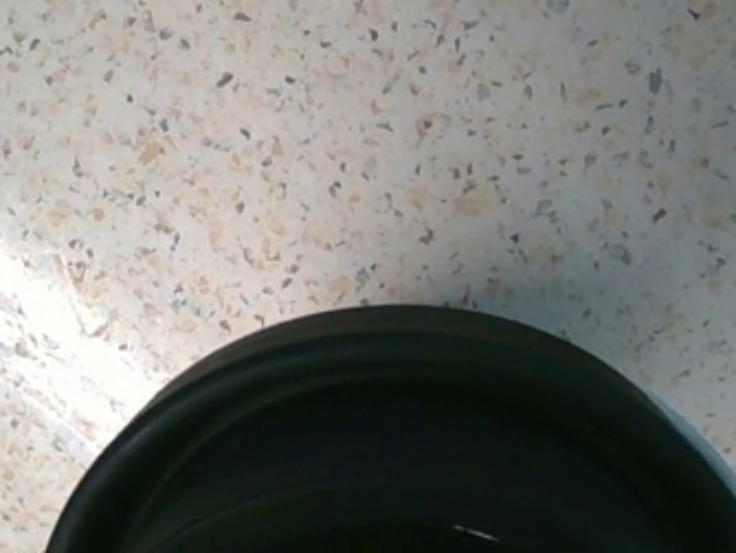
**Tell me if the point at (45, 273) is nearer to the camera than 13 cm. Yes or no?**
No

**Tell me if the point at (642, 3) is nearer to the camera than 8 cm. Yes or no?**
No

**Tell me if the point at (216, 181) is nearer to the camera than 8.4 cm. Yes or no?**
No

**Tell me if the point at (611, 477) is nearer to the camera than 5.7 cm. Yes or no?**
No

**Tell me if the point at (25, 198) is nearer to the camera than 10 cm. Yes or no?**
No

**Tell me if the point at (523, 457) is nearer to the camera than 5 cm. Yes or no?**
No

